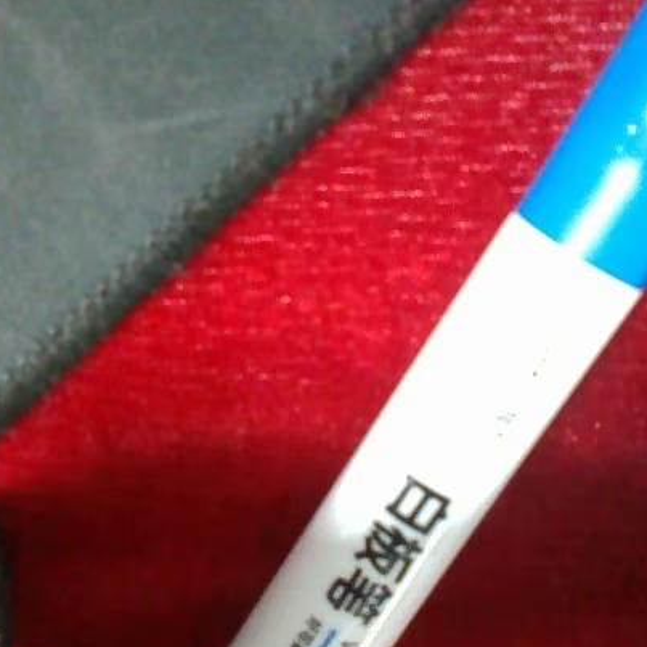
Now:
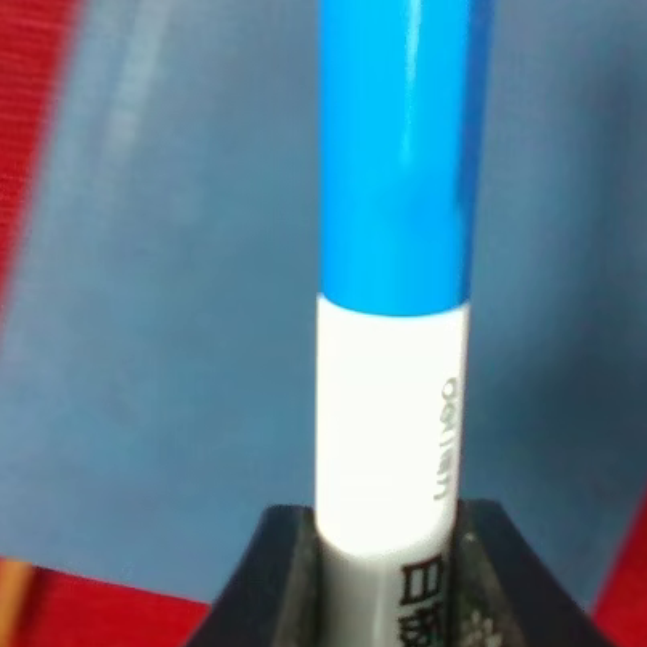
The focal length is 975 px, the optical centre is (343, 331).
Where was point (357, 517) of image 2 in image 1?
moved
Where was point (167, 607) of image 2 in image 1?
out of view
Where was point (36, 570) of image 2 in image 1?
out of view
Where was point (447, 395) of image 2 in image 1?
moved
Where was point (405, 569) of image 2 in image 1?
moved
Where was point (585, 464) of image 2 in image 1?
out of view
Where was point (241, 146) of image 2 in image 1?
out of view
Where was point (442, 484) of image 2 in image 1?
moved
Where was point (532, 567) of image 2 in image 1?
on the gripper
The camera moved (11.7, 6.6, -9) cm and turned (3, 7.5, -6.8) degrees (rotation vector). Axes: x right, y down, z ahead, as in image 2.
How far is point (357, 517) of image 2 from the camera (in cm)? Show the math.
Same point in image 1: it moved, so can't triangulate
Depth by eye ~ 10.1 cm
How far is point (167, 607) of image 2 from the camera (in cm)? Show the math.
Same point in image 1: out of view, so can't triangulate
Depth by eye ~ 25.8 cm
